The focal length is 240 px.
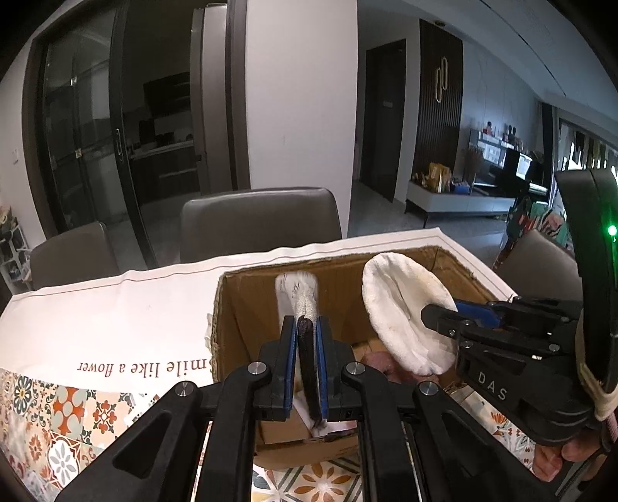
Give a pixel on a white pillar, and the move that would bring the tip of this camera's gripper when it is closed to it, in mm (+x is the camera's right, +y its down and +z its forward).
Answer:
(301,97), offset (-22, -871, 858)

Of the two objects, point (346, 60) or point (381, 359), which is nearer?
point (381, 359)

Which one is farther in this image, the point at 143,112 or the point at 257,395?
the point at 143,112

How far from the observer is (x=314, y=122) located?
108.6cm

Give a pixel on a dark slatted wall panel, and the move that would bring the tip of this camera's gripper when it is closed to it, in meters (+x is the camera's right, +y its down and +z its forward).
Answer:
(440, 112), offset (1.439, -1.641, 1.730)

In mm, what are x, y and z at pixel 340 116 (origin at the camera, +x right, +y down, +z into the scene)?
(183, -788, 1092)

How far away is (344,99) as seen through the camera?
3.413 ft

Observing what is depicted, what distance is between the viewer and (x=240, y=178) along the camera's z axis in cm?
117.0

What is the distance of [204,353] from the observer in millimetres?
293

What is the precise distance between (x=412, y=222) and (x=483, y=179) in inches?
58.39

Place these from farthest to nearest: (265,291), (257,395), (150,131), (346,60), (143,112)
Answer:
1. (150,131)
2. (143,112)
3. (346,60)
4. (265,291)
5. (257,395)

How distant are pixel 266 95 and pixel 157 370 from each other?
1188mm

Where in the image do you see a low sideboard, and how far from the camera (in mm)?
(456, 201), 2084 mm

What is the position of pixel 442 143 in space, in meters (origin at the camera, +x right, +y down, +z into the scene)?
(1.512, -1.330, 2.089)

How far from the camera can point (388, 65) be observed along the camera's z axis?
6.607ft

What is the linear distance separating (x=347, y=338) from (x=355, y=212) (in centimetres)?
233.4

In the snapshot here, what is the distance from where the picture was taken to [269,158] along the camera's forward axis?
1.145 metres

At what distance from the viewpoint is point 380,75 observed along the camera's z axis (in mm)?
2231

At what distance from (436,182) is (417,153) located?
15.72 inches

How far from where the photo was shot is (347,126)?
44.62 inches
